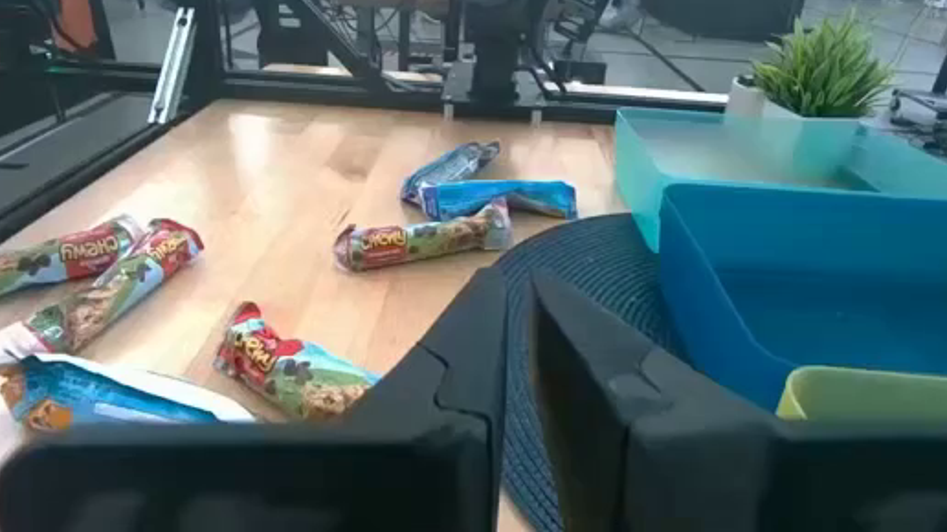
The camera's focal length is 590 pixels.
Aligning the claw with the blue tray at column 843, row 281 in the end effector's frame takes 268 millimetres to the right and 156 millimetres down.
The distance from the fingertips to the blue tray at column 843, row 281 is 426 millimetres.
